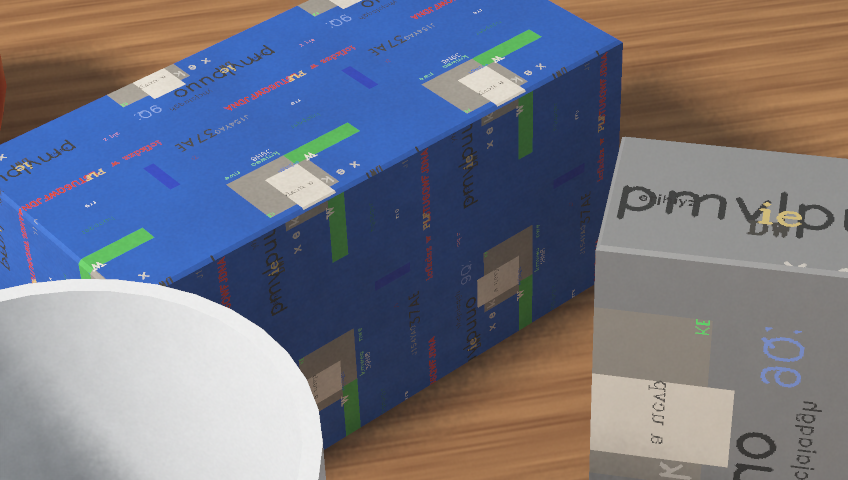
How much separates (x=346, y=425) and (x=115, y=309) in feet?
0.45

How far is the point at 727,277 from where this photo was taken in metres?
0.38

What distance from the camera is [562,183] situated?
0.47 metres

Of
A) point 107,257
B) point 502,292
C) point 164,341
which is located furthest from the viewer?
point 502,292

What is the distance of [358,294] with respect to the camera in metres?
0.43

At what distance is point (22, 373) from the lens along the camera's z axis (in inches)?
13.07

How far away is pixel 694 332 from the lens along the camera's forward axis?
392 millimetres

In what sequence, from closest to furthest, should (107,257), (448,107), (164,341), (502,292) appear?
(164,341) → (107,257) → (448,107) → (502,292)

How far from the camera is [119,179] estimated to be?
16.55 inches

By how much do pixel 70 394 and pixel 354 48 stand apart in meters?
0.14

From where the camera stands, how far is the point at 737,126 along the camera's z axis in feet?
1.80

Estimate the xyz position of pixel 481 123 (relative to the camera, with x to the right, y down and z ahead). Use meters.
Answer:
(0.013, -0.026, 0.436)

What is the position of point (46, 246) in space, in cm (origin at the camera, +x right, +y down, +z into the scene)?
(-7.8, 0.1, 41.0)

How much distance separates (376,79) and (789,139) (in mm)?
146

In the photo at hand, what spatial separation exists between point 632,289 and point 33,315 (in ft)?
0.40

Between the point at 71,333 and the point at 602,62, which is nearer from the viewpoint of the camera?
the point at 71,333

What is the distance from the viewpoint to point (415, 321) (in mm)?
454

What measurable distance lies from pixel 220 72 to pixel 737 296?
13.5 cm

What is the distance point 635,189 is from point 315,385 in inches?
3.52

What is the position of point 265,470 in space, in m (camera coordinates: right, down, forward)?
(-0.026, 0.038, 0.331)

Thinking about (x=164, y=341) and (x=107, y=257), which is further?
(x=107, y=257)

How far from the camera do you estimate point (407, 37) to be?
45.9 centimetres

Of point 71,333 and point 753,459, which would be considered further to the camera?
point 753,459
